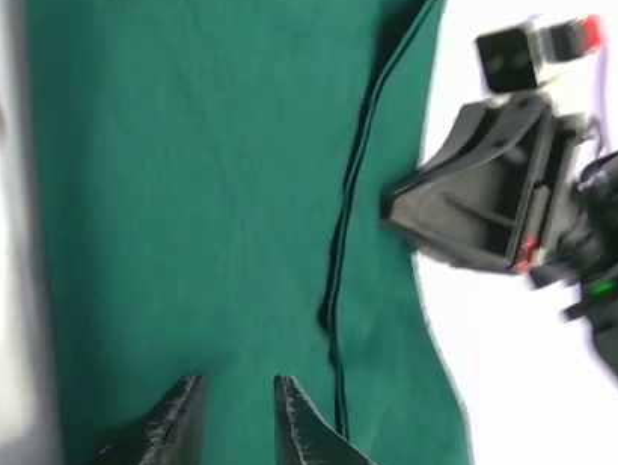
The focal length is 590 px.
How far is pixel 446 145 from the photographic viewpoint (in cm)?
35.8

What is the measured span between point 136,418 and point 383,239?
198mm

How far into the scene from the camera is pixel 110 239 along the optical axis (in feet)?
0.40

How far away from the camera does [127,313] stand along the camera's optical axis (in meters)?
0.13

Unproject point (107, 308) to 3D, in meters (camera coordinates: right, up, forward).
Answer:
(-0.043, -0.016, 0.121)

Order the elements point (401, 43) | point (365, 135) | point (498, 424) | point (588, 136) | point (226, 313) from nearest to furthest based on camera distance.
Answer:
1. point (226, 313)
2. point (365, 135)
3. point (401, 43)
4. point (588, 136)
5. point (498, 424)

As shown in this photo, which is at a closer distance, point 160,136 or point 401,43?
point 160,136

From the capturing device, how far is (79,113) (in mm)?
111

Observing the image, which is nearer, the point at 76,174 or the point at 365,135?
the point at 76,174

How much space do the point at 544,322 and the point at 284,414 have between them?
74.5cm

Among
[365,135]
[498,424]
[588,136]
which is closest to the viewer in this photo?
[365,135]

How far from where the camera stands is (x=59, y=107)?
0.349 ft

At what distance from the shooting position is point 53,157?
106 mm

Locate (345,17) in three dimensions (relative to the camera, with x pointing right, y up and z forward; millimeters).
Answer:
(14, 86, 244)

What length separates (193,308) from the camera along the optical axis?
0.15m

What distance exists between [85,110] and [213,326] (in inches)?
2.81

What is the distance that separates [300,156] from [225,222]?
0.06 m

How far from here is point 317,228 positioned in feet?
0.77

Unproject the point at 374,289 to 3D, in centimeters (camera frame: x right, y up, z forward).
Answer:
(3.3, -2.9, 29.7)

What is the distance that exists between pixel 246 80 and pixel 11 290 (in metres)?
0.10

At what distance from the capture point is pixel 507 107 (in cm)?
35.0

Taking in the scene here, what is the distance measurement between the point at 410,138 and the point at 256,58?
0.16 m

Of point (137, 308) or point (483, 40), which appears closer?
point (137, 308)
